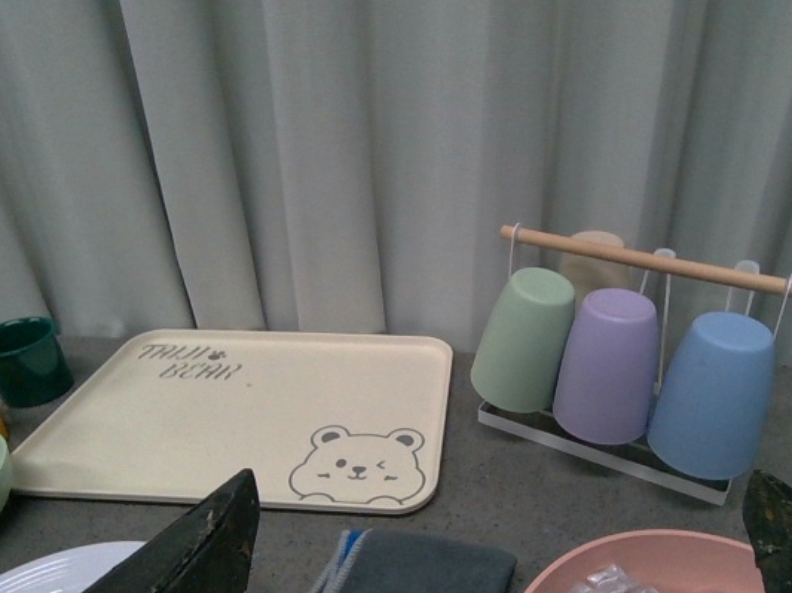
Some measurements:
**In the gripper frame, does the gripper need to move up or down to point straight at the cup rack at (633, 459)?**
Down.

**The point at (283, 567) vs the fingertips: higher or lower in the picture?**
Lower.

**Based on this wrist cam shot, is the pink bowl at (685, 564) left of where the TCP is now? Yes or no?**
No.

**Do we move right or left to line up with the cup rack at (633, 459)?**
Right.

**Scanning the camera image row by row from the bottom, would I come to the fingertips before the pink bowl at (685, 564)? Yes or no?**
No.

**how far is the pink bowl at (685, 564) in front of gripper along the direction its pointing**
14.7 cm.

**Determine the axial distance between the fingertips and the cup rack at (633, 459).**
30.7 cm.

